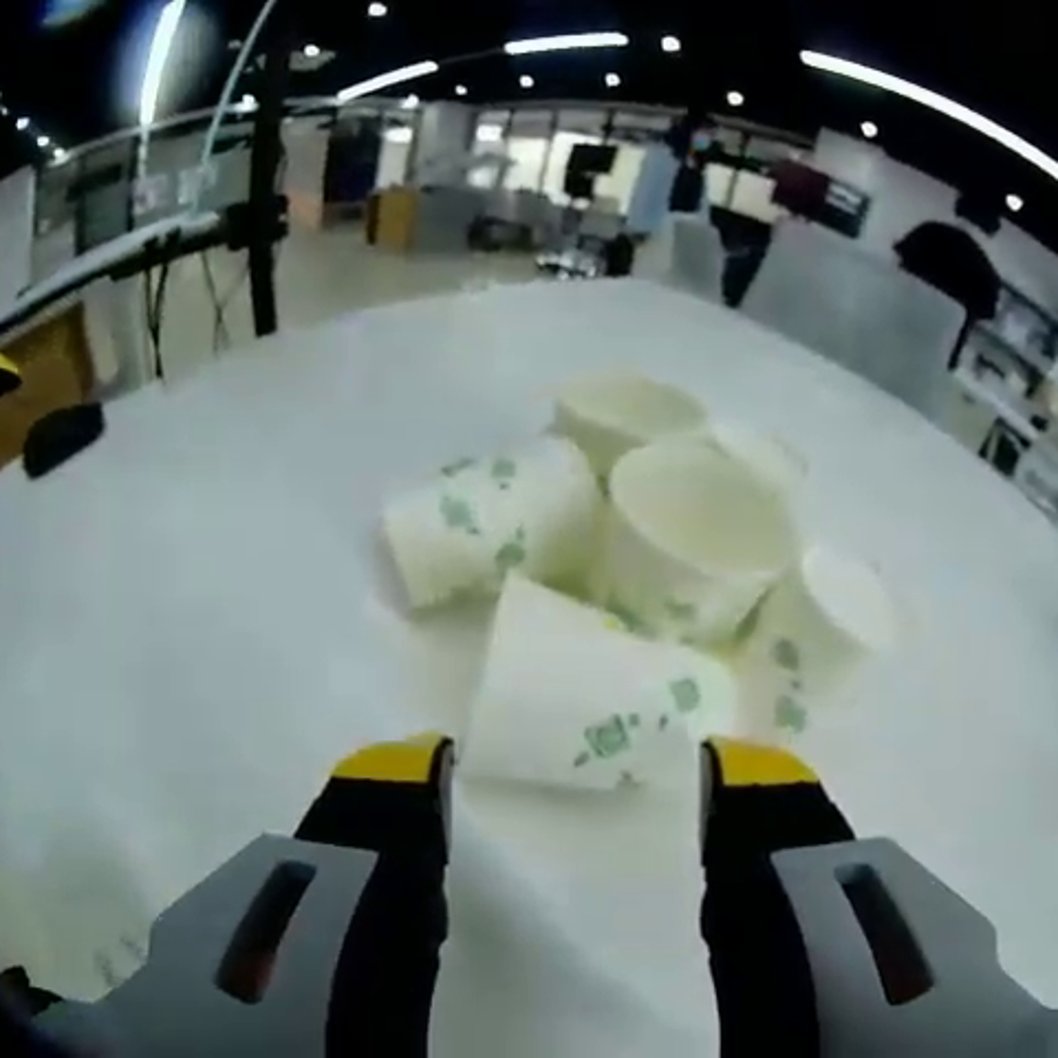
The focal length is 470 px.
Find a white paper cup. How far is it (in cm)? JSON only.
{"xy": [702, 534], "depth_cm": 15.6}
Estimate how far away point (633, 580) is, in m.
0.160
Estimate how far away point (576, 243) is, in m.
4.248
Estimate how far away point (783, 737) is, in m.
0.161
